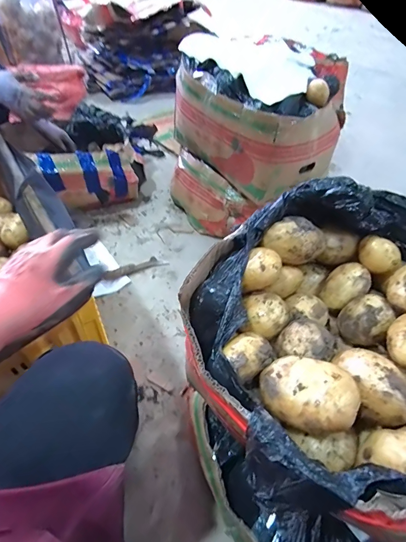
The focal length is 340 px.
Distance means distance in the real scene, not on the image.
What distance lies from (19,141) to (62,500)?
1363 mm

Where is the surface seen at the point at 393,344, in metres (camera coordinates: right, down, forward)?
(0.225, 0.087, 0.400)

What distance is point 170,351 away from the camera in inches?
36.14

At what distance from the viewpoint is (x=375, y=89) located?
241.1 cm

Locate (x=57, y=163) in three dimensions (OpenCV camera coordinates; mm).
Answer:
(-475, -351, 1110)

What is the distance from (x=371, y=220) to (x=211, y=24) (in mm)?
2151

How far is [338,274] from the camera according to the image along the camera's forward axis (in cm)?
50.6

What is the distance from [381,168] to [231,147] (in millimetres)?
1102

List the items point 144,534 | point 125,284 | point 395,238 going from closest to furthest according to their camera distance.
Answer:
point 395,238
point 144,534
point 125,284

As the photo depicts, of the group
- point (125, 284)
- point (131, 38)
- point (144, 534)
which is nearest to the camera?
point (144, 534)

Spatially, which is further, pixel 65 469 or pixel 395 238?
pixel 395 238

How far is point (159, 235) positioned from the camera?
1238 millimetres

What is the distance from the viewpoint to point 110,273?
3.449 ft

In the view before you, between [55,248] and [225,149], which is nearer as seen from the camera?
[55,248]

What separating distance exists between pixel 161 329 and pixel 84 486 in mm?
610

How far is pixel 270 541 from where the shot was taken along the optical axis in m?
0.485

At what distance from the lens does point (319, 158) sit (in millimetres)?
941

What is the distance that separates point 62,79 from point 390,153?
1612 mm

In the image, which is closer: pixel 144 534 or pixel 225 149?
pixel 144 534

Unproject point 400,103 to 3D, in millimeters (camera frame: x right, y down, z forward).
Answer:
(1309, -1113, 2248)

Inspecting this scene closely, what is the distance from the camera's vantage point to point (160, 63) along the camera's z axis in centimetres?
201.1

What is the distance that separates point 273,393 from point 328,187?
285mm

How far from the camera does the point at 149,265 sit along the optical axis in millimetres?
1123
